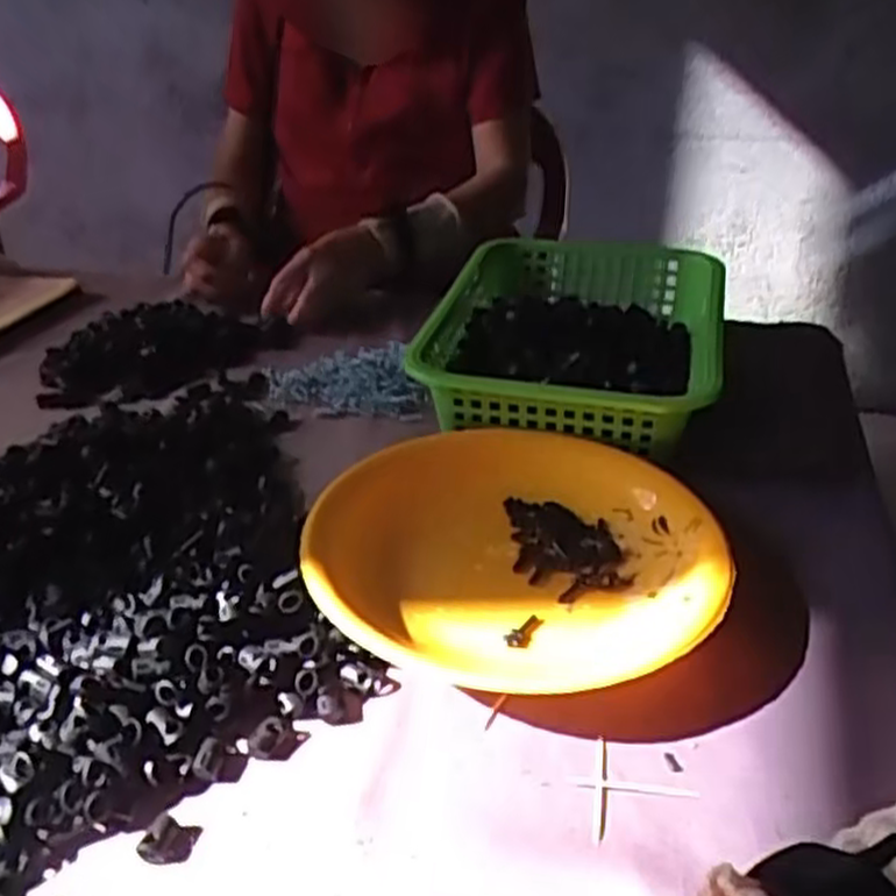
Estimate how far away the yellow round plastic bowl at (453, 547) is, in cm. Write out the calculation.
Opposite edges: (299, 544), (736, 580)
Physical span ≈ 26.8 cm
Span in pixels = √((736 - 299)² + (580 - 544)²) = 438 px
Focal length ≈ 910 px
Depth = focal length × physical span / span in pixels = 910 × 26.8 / 438 = 55.7 cm
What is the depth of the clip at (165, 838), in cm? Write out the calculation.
Opposite edges: (170, 815), (146, 862)
Physical span ≈ 2.4 cm
Span in pixels = √((170 - 146)² + (862 - 815)²) = 53 px
Depth = focal length × physical span / span in pixels = 910 × 2.4 / 53 = 41.2 cm
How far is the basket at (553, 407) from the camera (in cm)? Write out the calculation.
Opposite edges: (410, 341), (722, 379)
Physical span ≈ 26.7 cm
Span in pixels = √((722 - 410)² + (379 - 341)²) = 314 px
Depth = focal length × physical span / span in pixels = 910 × 26.7 / 314 = 77.4 cm
